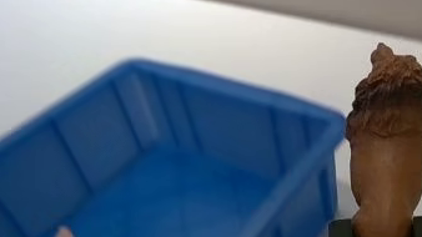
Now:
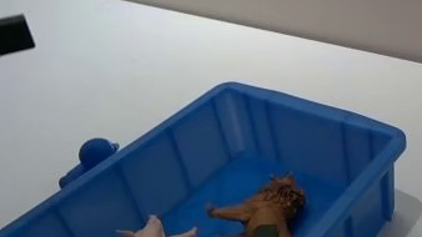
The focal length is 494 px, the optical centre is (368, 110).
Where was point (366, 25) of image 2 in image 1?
out of view
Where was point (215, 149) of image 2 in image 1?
[120, 140]
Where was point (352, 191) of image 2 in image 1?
[279, 193]
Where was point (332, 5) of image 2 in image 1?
out of view
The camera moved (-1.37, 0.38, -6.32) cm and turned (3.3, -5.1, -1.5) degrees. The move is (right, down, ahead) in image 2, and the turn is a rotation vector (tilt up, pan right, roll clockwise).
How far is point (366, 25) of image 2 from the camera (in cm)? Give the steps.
Same point in image 1: out of view, so can't triangulate
Depth ≈ 59.7 cm
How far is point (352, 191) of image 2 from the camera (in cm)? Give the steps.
Same point in image 1: (279, 193)
Lens distortion: small
Without the rotation = (279, 193) rotated by (-3.3, 5.1, 1.5) degrees = (321, 220)
Disparity in x = 321 - 352 = -31 px
Pixels from centre = 321 - 368 = -47 px
Depth = (focal length · move right - pixels from centre · move ahead) / disparity = (494 · (-1.37) - (-47) · (-6.32)) / (-31) = (-676.78 - 297.04) / (-31) = -973.82 / (-31) = 31.4 cm
